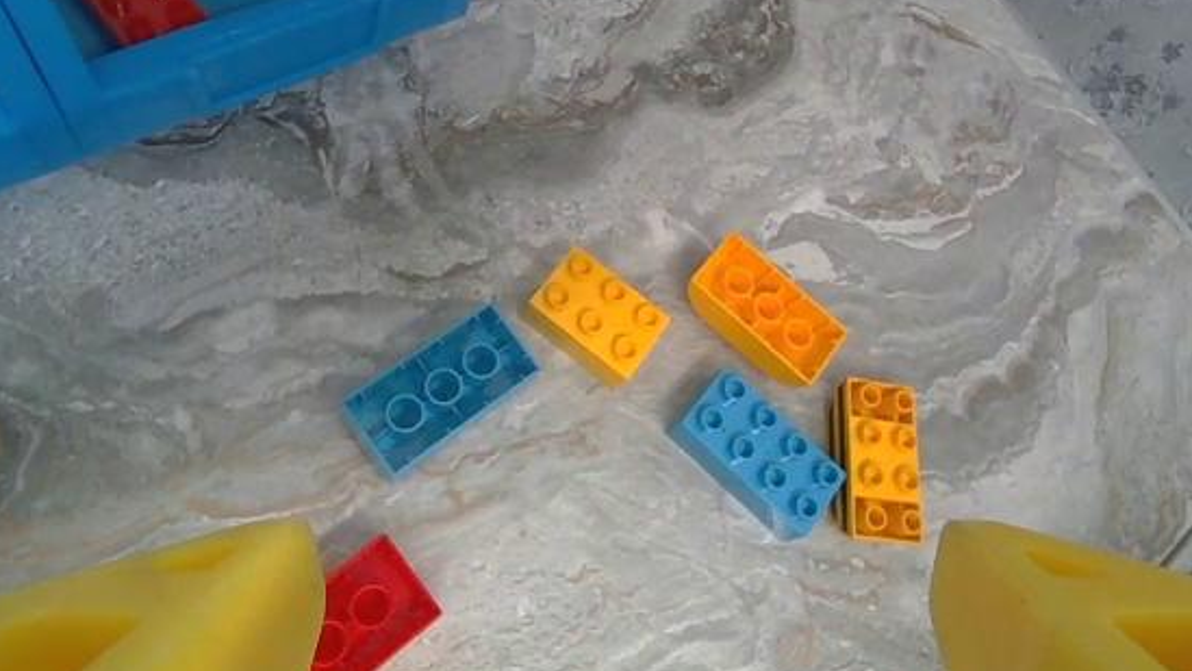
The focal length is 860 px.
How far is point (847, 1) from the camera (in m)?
0.463
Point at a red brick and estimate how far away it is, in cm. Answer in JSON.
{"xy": [368, 622], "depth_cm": 26.1}
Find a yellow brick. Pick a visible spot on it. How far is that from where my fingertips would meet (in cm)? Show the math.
Where the fingertips would meet: at (626, 569), depth ≈ 9.3 cm
Yellow brick: at (600, 315), depth ≈ 32.2 cm
Ahead = object depth − fingertip depth = 32.2 − 9.3 = 22.9 cm
Right of the fingertips ≈ -0.7 cm
Down from the fingertips ≈ -1.0 cm
Distance = √(ahead² + right² + down²) = √(22.9² + (-0.7)² + (-1.0)²) = 22.9 cm
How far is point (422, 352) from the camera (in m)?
0.296
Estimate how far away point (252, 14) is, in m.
0.292
